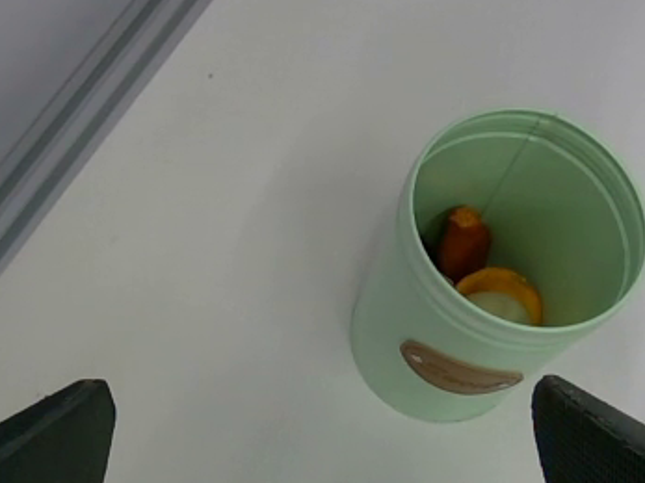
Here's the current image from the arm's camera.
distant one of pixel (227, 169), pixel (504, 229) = Pixel (227, 169).
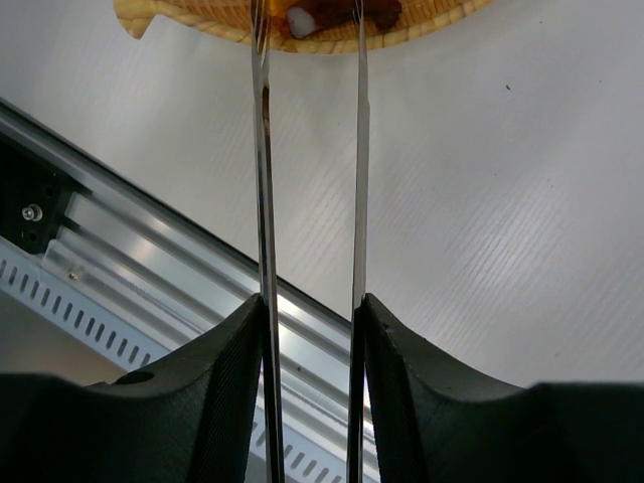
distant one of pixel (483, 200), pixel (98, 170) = Pixel (98, 170).
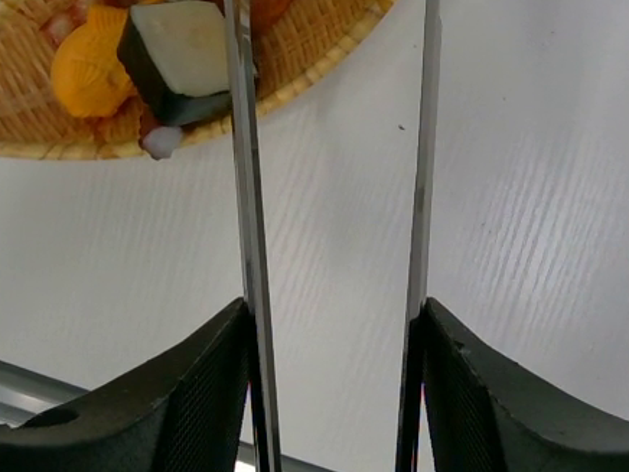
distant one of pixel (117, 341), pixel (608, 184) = Pixel (117, 341).
